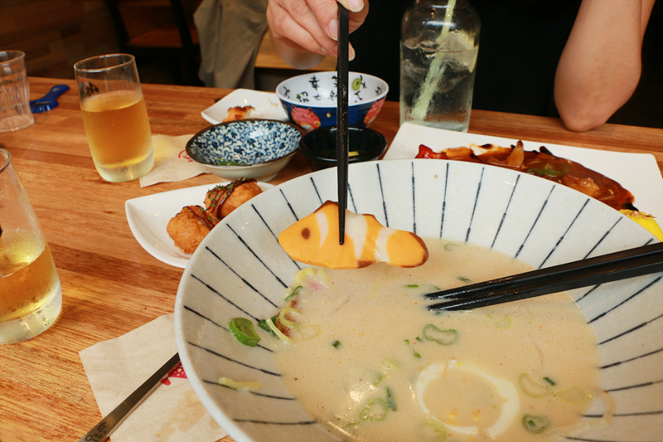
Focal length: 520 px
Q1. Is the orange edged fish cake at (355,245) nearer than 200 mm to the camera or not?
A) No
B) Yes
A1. A

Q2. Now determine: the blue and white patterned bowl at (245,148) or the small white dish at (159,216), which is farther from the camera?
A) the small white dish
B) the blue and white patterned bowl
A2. B

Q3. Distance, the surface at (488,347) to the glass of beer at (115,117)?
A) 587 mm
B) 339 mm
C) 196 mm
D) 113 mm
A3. B

